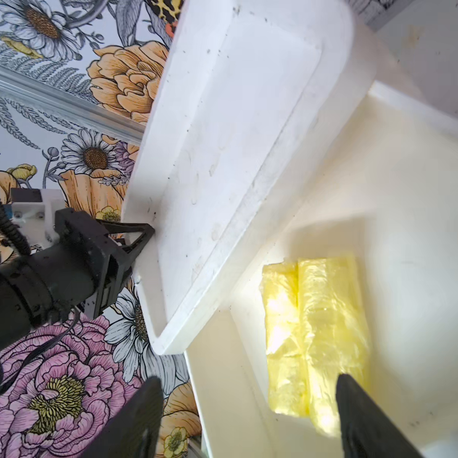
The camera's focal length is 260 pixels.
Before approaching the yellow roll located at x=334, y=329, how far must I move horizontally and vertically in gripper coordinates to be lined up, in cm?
5.2 centimeters to the right; 3.0 centimeters down

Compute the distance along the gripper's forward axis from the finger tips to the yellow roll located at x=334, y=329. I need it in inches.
about 2.2 inches

